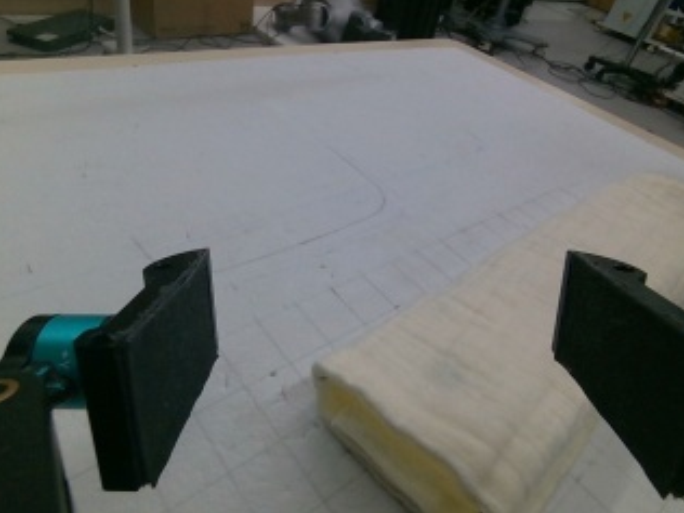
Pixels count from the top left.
Under 10 centimetres from the camera, the towel located at (518, 362)? Answer yes or no.
No
Which one is deeper in the image, the surface at (40, 308) or the surface at (340, 384)?
The surface at (40, 308)
please estimate depth for the surface at (16, 37)
Answer in centimetres.
Approximately 181.5 centimetres
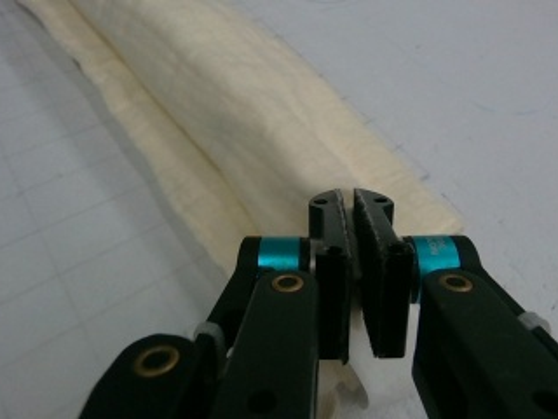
Under 20 centimetres from the camera, the surface at (435, 217)? Answer yes or no.
Yes
Which one is deeper in the image, the surface at (95, 245) or the surface at (530, 325)?
The surface at (95, 245)
please estimate depth for the surface at (407, 208)
Answer in centimetres.
Approximately 13.4 centimetres
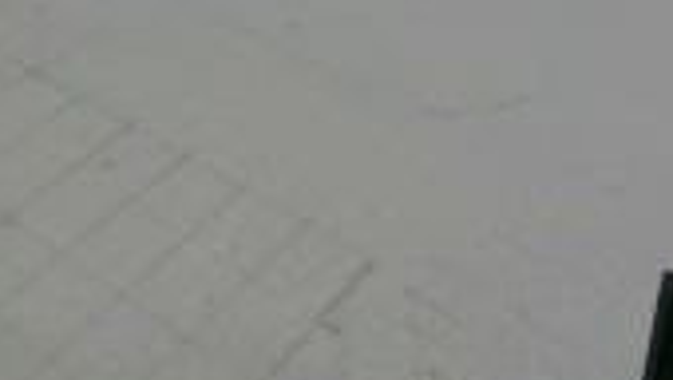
Under 60 centimetres from the camera, the mat located at (120, 100)? Answer yes or no.
Yes
please estimate depth for the surface at (180, 112)
Answer in centimetres.
Approximately 24.6 centimetres
